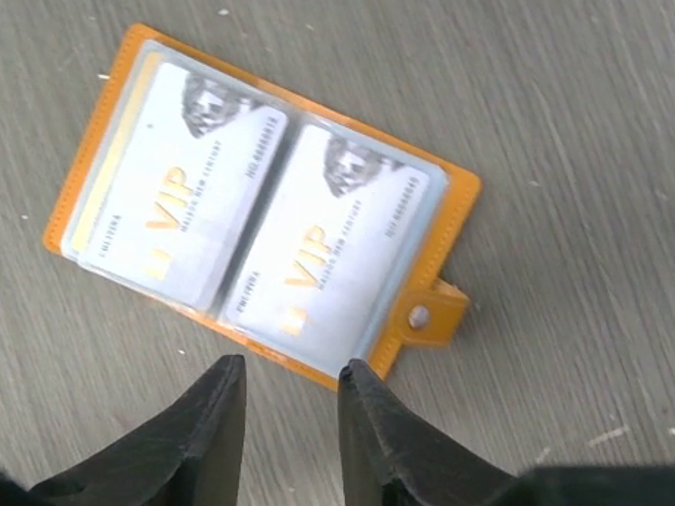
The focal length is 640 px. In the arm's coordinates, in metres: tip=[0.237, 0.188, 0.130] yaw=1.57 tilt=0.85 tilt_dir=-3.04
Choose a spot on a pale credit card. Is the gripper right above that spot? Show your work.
Pale credit card: pixel (352, 203)
Where the gripper would land: (322, 331)
Offset right in the picture ~ 0.012 m
Offset up in the picture ~ 0.051 m
Picture right, in the arm's axes = (cos(yaw), sin(yaw)) = (cos(1.57), sin(1.57)) = (0.001, 1.000)
Picture up, in the arm's axes = (-sin(yaw), cos(yaw)) = (-1.000, 0.001)
Move = offset right * picture right + offset up * picture up = 0.012 * (0.001, 1.000) + 0.051 * (-1.000, 0.001) = (-0.051, 0.012) m
Target = tip + move = (0.237, 0.188) + (-0.051, 0.012) = (0.186, 0.200) m
Length of the move = sqrt((-0.051)**2 + 0.012**2) = 0.052 m
Lined up (within 0.02 m)? 0.052 >= 0.02, so no
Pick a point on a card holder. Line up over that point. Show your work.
Card holder: pixel (258, 210)
Where the gripper would land: (322, 331)
Offset right in the picture ~ -0.026 m
Offset up in the picture ~ 0.049 m
Picture right, in the arm's axes = (cos(yaw), sin(yaw)) = (cos(1.57), sin(1.57)) = (0.001, 1.000)
Picture up, in the arm's axes = (-sin(yaw), cos(yaw)) = (-1.000, 0.001)
Move = offset right * picture right + offset up * picture up = -0.026 * (0.001, 1.000) + 0.049 * (-1.000, 0.001) = (-0.049, -0.026) m
Target = tip + move = (0.237, 0.188) + (-0.049, -0.026) = (0.188, 0.162) m
Length of the move = sqrt((-0.049)**2 + (-0.026)**2) = 0.055 m
Lined up before the move (within 0.02 m)? 0.055 >= 0.02, so no
